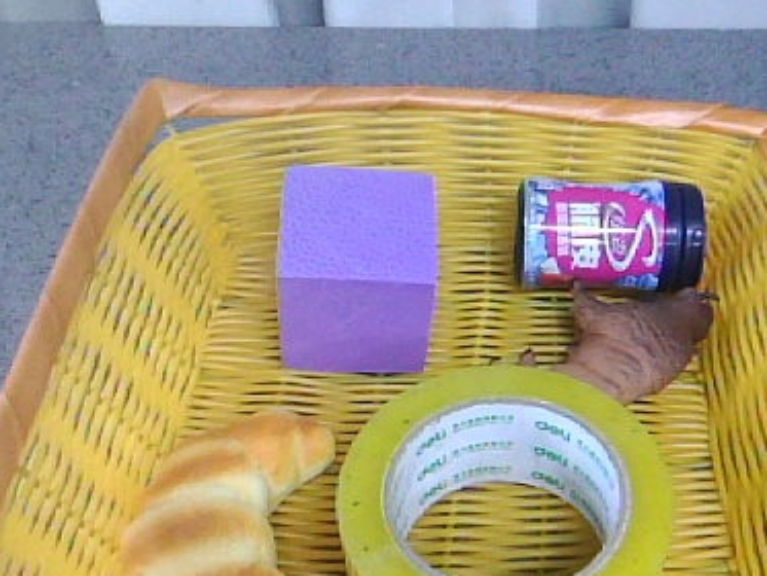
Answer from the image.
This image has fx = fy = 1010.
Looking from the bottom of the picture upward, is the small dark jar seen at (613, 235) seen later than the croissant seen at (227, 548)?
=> yes
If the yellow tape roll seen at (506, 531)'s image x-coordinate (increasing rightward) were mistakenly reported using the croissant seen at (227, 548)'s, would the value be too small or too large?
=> too small
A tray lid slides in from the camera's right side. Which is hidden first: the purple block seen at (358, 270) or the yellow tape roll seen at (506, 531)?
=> the yellow tape roll
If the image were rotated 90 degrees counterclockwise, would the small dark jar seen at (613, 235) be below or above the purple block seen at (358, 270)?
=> above
